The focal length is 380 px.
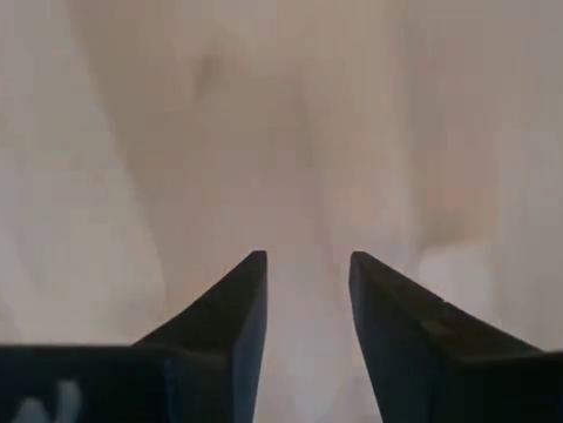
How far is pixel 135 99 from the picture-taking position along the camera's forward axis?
0.162 m

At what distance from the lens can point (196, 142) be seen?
0.170m

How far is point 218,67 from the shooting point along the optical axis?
16.1cm

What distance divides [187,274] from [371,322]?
12.1 centimetres

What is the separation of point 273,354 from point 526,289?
14.1 cm

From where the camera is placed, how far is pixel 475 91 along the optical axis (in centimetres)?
17.1

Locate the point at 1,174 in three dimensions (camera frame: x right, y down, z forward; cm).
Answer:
(-12.5, -1.7, 16.8)

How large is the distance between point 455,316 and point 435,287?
0.142 m

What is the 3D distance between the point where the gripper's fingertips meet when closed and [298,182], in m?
0.076

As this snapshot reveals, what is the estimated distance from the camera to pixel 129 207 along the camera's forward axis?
0.582 feet

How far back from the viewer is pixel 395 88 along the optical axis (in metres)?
0.168

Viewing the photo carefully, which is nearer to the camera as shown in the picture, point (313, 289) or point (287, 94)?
point (287, 94)

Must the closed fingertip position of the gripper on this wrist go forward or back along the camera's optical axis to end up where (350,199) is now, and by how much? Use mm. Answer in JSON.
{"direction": "forward", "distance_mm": 74}

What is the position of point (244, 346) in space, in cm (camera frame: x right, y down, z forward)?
(-0.6, 2.3, 6.6)

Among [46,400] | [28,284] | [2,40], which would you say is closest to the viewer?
[46,400]

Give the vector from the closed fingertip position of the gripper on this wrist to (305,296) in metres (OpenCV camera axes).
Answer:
(0.003, 0.025, 0.089)

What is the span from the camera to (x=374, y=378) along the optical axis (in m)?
0.090

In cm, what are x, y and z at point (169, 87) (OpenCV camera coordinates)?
(-4.8, -5.3, 16.2)

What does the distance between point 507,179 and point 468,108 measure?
4.1 cm

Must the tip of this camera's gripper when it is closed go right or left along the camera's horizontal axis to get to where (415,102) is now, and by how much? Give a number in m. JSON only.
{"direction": "right", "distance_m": 0.051}

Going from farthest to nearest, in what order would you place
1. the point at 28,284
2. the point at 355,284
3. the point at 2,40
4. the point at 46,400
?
the point at 28,284, the point at 2,40, the point at 355,284, the point at 46,400

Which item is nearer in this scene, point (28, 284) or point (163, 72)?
point (163, 72)

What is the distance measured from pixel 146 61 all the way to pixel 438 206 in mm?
148

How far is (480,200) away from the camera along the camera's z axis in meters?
0.188

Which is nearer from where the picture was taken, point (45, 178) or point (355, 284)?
point (355, 284)

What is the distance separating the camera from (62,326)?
0.196 metres

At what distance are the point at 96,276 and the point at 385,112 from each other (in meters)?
0.159
